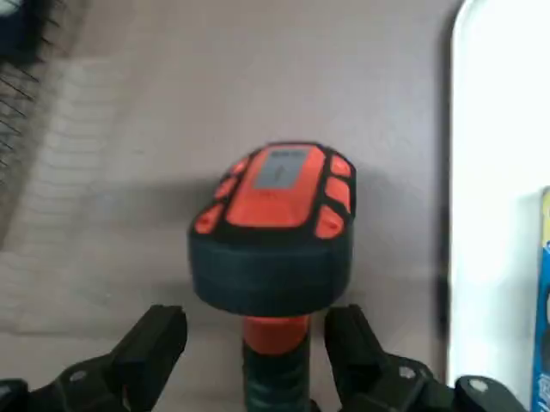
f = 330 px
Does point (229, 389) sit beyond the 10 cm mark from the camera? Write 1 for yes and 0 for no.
1
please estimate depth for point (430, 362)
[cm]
Roughly 19.8 cm.
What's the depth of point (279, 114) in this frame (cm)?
19.9 cm from the camera.
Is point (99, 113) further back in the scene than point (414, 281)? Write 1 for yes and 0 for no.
1
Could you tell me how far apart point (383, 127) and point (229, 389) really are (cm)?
approx 20.0 cm
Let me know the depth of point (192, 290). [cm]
That's 22.6 cm.
